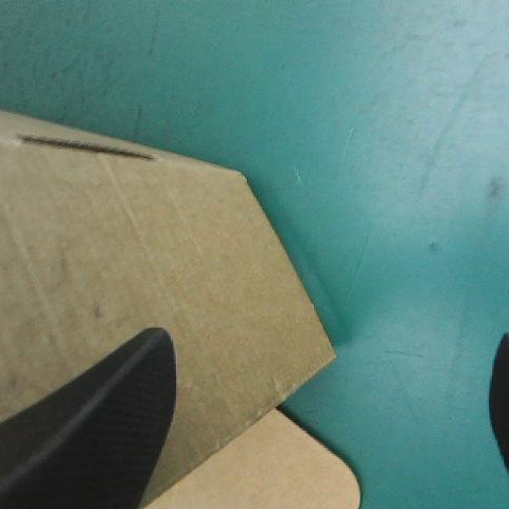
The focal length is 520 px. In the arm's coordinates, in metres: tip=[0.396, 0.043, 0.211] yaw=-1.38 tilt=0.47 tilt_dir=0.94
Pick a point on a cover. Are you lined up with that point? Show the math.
Cover: at (225, 286)
Spot straight below the gripper: (421, 293)
Gap right in the image ≈ -0.063 m
Gap up in the image ≈ 0.008 m
Image right, in the arm's axes = (cos(yaw), sin(yaw)) = (cos(-1.38), sin(-1.38)) = (0.190, -0.982)
Image up, in the arm's axes = (-sin(yaw), cos(yaw)) = (0.982, 0.190)
Move = gap right × image right + gap up × image up = -0.063 × (0.190, -0.982) + 0.008 × (0.982, 0.190) = (-0.004, 0.063) m
New position = tip + move = (0.396, 0.043) + (-0.004, 0.063) = (0.392, 0.106) m
Distance to move = √((-0.004)² + 0.063²) = 0.063 m
Lined up (within 0.02 m)? 0.063 ≥ 0.02, so no
